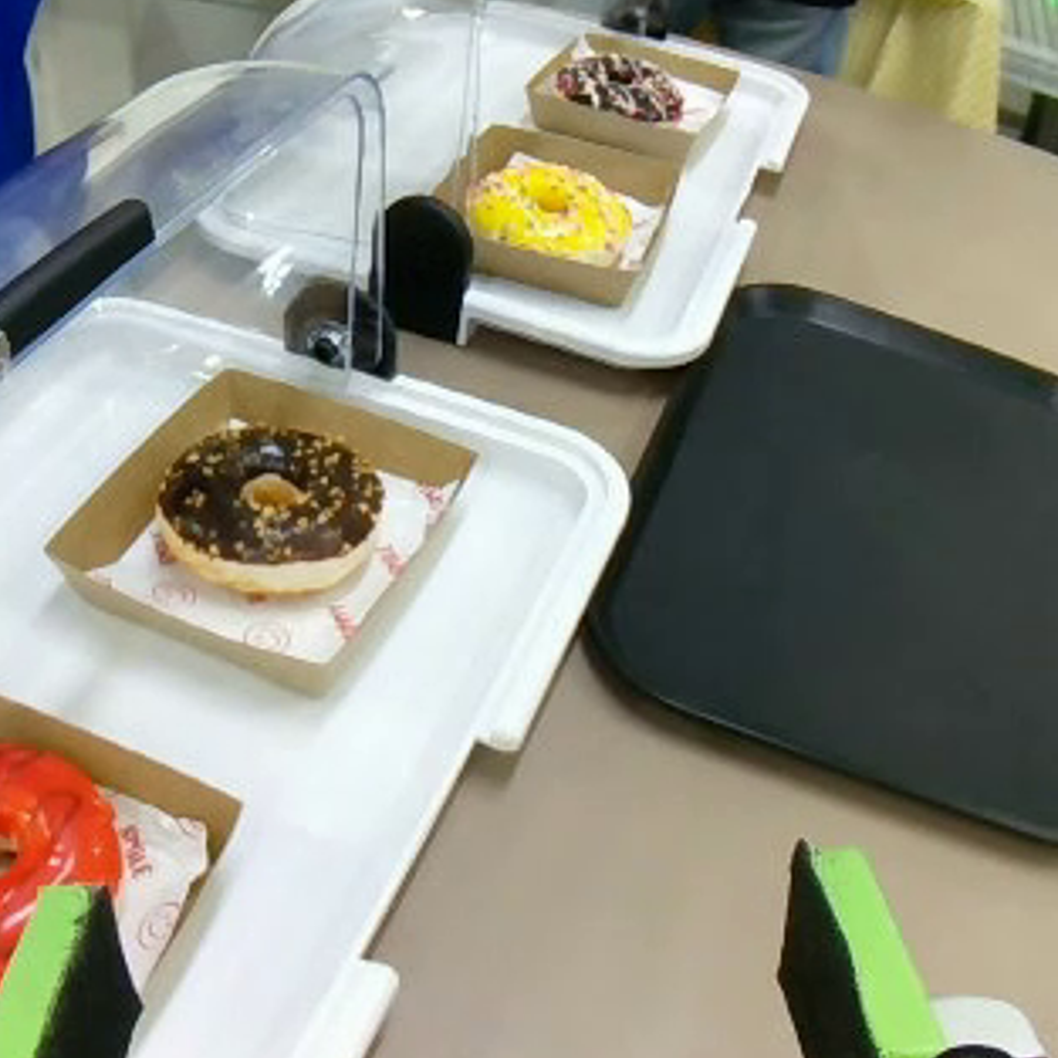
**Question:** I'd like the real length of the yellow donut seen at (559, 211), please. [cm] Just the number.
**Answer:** 9.5

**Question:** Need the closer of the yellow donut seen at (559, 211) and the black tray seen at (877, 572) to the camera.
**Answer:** black tray

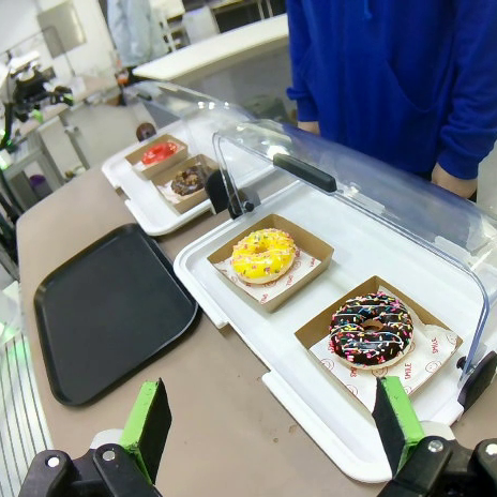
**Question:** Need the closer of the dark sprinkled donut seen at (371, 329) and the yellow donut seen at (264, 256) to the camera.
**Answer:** dark sprinkled donut

